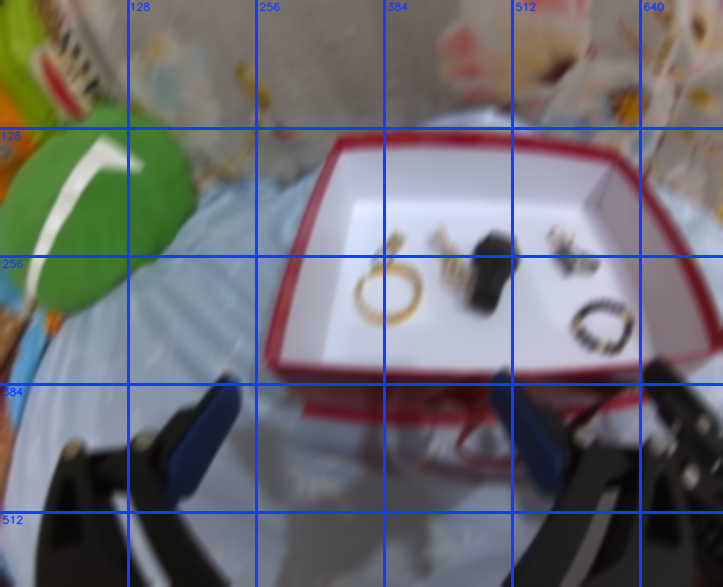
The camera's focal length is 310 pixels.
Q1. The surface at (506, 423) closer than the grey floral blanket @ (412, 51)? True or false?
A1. True

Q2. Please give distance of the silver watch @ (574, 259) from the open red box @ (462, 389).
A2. 0.208 metres

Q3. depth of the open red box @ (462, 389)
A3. 0.144 metres

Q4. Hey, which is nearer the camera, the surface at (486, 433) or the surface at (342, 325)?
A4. The surface at (486, 433)

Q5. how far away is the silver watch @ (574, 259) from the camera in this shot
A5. 0.249 metres

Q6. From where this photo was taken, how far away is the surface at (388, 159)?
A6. 0.299 metres

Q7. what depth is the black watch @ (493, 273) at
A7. 0.228 metres

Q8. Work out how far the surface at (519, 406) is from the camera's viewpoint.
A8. 0.081 metres

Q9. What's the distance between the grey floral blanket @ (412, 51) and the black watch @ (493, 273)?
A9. 0.246 metres

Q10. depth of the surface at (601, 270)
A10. 0.248 metres

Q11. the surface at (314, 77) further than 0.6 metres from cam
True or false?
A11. False

